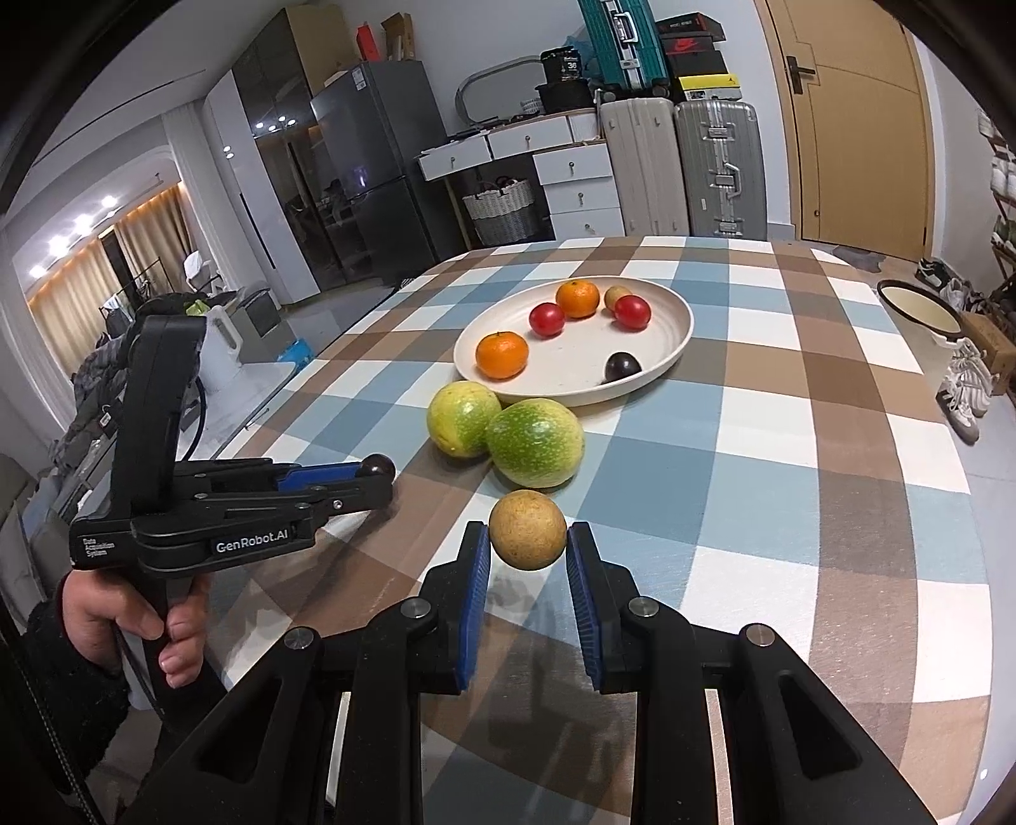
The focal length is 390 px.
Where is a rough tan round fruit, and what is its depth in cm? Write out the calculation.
Location: (527, 525)
Edges: (504, 496), (549, 564)
Apparent size = √((549 - 504)² + (564 - 496)²) = 82 px
Real size ≈ 2.6 cm
Distance from the camera = focal length · real size / apparent size = 390 · 2.6 / 82 = 12.4 cm
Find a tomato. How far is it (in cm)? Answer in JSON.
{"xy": [548, 316], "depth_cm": 32.9}
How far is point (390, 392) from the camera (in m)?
0.355
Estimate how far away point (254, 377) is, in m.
0.827
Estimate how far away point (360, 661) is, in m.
0.062
